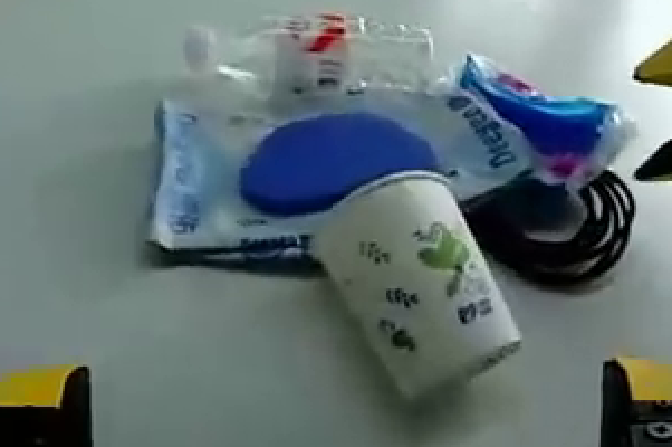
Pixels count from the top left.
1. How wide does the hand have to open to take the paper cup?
55 millimeters
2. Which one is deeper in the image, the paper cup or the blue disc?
the blue disc
